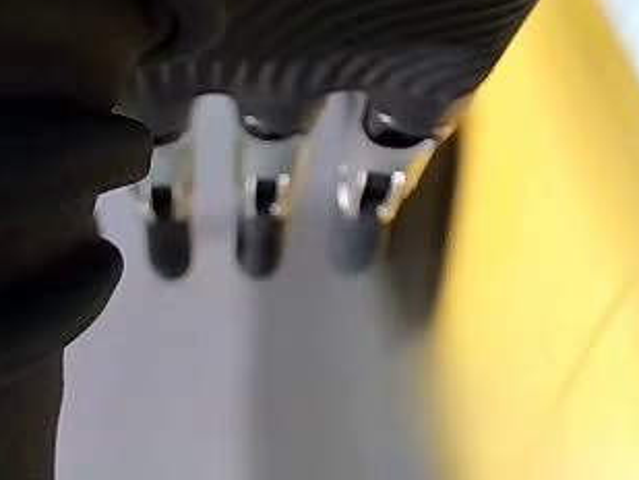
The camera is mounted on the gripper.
From the camera's point of view, is pixel (267, 77) or pixel (87, 170) farther away?
Pixel (267, 77)
Tell me the distance between the camera and pixel (154, 102).
4.2 inches
Need the camera-distance difference: pixel (387, 96) minus pixel (422, 17).
0.8 inches
Let me know the depth of pixel (23, 63).
2.1 inches
Camera-to-pixel (412, 150) range?
6.4 inches
How far does pixel (387, 96) sit from pixel (154, 102)?
1.6 inches
